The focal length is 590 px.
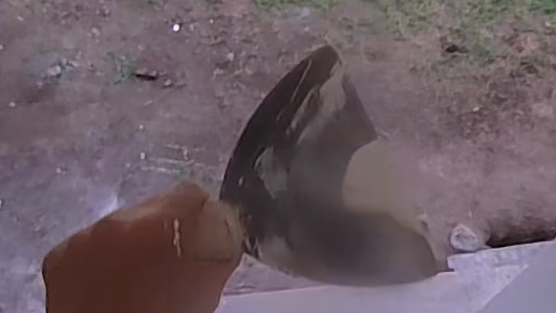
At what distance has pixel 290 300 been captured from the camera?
2.224 meters

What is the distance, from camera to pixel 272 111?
13.90 inches

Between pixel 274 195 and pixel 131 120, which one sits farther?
pixel 131 120

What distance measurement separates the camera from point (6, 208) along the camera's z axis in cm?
264.3

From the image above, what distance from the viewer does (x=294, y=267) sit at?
0.346 metres

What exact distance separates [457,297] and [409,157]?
2.056ft

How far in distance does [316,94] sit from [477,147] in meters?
2.485

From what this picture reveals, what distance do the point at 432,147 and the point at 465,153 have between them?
5.95 inches

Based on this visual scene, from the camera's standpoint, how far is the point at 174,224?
0.314m

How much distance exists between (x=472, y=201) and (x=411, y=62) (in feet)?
2.361

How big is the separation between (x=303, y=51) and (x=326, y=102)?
8.229ft

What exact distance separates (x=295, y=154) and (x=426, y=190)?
232.1 centimetres

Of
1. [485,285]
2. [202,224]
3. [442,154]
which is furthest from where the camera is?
[442,154]

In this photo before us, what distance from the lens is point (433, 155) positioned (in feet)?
8.664

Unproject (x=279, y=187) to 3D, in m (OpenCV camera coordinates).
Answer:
(0.001, 0.018, 0.350)

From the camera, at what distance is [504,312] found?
211.3cm

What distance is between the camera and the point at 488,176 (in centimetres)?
263.4

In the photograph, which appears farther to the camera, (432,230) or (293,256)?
(432,230)

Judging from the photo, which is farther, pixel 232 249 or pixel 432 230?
pixel 432 230

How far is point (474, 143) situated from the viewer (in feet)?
8.800

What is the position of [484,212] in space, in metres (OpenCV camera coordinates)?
(0.896, 0.244, 2.578)

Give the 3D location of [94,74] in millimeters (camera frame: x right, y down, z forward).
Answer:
(-869, -391, 2816)

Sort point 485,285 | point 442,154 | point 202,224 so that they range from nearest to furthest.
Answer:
point 202,224
point 485,285
point 442,154
